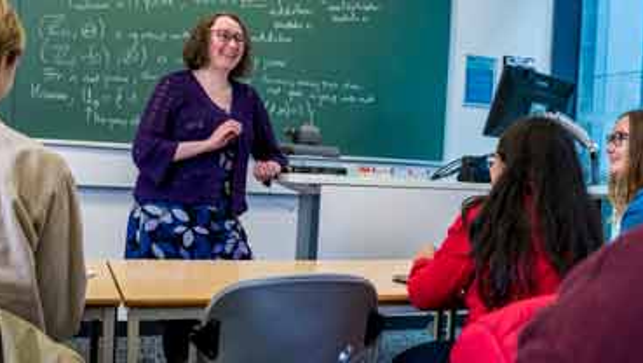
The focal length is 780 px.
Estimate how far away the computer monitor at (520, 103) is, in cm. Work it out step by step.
Edges: (490, 108), (573, 108)
Real size ≈ 33.8 cm
Apparent size = 573 − 490 = 83 px
Distance from the camera = focal length × real size / apparent size = 780 × 33.8 / 83 = 317.6 cm
